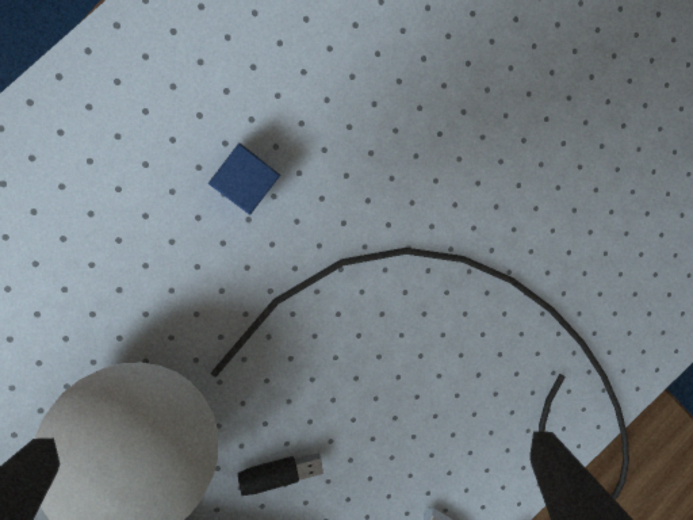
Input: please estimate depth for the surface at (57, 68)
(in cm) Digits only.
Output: 21.6
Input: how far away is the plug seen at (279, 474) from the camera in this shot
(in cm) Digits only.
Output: 25.4
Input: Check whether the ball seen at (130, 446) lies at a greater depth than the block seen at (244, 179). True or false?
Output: false
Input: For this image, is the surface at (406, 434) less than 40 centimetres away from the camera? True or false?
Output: true
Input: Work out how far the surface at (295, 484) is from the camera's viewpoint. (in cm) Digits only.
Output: 26.9
